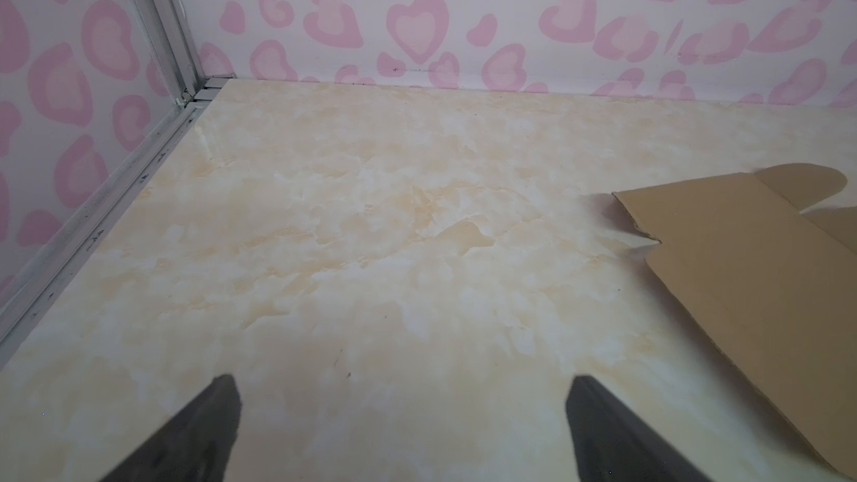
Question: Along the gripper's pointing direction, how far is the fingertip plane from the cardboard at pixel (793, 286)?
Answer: 12.7 cm from the fingertips.

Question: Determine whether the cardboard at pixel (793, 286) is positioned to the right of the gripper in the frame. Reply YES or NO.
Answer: YES

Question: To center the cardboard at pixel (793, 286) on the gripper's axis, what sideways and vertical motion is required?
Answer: You'd move 27.7 cm right and 7.4 cm down.

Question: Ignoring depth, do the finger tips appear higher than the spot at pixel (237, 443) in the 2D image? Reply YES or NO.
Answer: YES.

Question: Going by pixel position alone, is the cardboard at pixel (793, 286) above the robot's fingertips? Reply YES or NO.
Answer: YES.

